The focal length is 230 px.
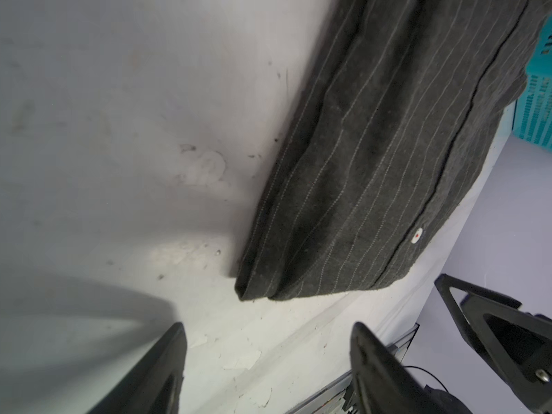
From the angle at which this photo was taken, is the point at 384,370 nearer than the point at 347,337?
Yes

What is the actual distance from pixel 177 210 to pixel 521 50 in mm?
219

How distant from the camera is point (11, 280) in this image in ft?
0.194

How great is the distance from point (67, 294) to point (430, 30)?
142 millimetres

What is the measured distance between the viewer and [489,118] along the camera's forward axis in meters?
0.190

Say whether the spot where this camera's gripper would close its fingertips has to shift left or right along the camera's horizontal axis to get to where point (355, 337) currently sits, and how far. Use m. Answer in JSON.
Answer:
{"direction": "right", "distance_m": 0.034}

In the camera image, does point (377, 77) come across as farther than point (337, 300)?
No

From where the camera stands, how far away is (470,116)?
0.140 metres

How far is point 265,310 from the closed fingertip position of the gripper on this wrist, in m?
0.047

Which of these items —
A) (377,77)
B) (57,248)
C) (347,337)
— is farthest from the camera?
(347,337)

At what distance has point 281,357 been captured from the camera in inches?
6.93

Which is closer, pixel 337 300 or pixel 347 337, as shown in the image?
pixel 337 300

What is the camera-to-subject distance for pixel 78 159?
60mm

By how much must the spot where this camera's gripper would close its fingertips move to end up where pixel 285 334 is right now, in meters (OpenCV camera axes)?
(0.009, 0.035, 0.072)

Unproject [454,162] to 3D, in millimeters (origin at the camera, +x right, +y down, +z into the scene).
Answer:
(117, -27, 155)

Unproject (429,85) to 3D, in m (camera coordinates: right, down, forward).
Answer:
(0.071, -0.053, 0.109)

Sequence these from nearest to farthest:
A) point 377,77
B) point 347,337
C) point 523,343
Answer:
point 377,77, point 523,343, point 347,337

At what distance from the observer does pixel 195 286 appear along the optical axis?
10.0 cm

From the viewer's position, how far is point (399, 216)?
13.9cm

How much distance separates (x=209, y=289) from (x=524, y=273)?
75.4cm

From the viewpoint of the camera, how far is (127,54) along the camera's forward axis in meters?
0.059

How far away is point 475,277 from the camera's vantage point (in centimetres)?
59.9

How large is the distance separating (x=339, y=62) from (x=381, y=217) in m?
0.081

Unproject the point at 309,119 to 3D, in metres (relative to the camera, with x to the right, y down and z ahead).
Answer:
(0.013, -0.033, 0.093)

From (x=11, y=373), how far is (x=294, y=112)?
4.92 inches

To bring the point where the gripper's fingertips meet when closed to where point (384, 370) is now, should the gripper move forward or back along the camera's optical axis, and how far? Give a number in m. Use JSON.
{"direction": "back", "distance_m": 0.025}

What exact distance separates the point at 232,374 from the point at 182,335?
72 mm
